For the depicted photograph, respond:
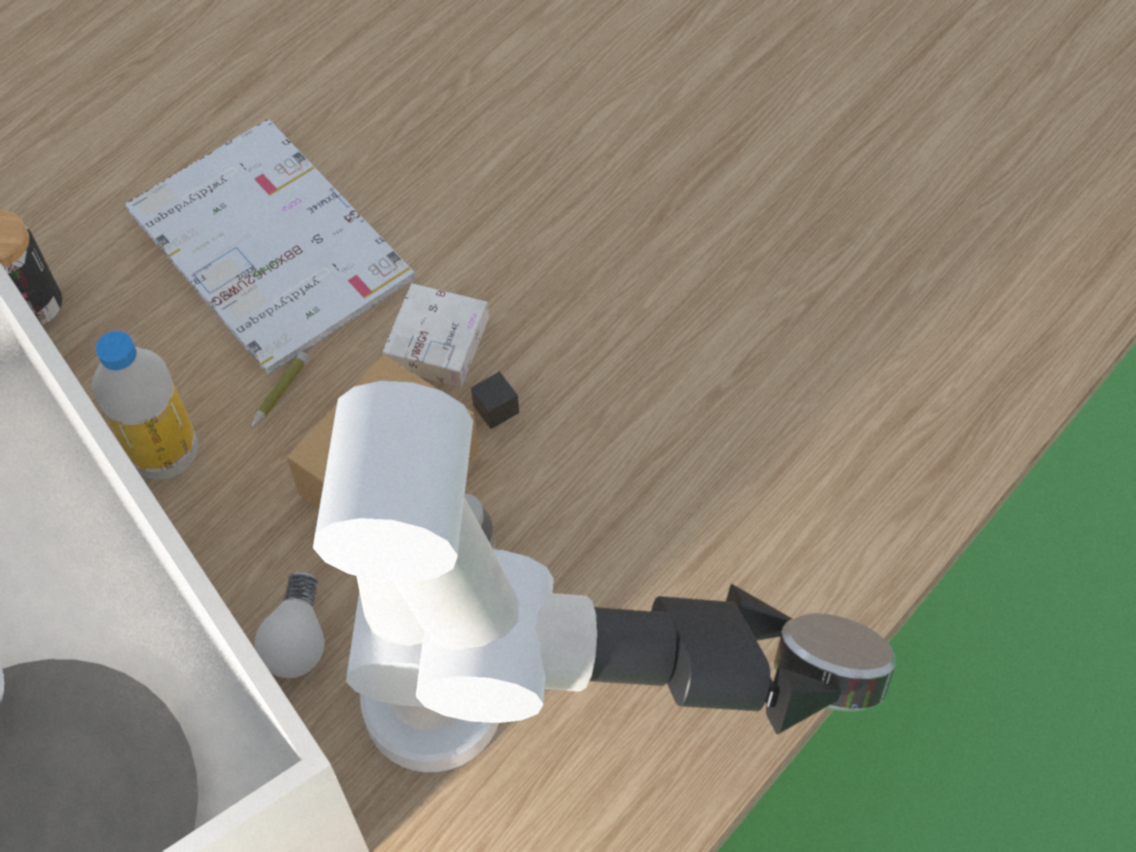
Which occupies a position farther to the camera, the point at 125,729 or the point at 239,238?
the point at 239,238

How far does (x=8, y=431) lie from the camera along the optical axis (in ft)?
4.756

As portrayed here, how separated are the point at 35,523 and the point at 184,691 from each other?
21.6 centimetres

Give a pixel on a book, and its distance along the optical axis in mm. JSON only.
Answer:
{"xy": [269, 244], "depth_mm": 1542}

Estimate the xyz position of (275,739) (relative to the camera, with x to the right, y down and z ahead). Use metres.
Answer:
(-0.233, 0.251, 1.281)

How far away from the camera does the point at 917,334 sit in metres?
1.492

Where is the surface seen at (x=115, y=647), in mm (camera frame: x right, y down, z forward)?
(-379, 185, 1343)

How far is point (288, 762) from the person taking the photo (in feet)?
4.233

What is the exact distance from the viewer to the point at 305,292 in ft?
4.964

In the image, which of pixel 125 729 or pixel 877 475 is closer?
pixel 125 729

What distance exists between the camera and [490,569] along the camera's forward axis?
103.3cm

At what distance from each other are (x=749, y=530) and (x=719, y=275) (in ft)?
0.893

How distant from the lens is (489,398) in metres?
1.427

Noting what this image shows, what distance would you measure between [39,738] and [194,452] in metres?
0.282

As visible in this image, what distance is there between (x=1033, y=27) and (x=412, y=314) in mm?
736

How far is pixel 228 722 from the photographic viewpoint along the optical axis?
4.291 ft

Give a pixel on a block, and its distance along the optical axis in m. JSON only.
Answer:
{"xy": [495, 399], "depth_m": 1.426}

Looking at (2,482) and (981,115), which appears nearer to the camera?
(2,482)

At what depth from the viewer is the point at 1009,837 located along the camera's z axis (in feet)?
7.094
